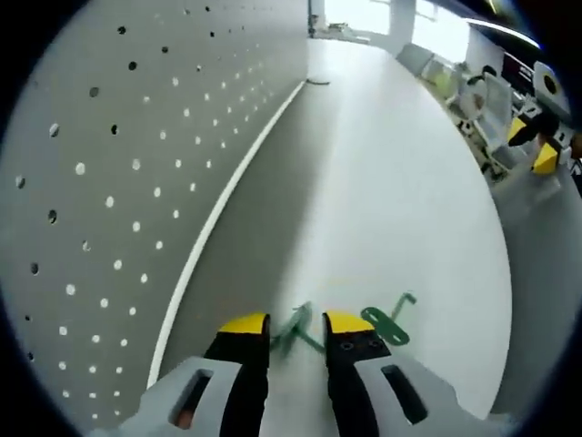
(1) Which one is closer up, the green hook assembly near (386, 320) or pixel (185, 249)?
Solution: green hook assembly near (386, 320)
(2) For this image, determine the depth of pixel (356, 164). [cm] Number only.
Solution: 21.1
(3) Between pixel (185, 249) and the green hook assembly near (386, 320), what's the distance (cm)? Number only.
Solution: 16.8
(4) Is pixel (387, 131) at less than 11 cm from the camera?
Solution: no
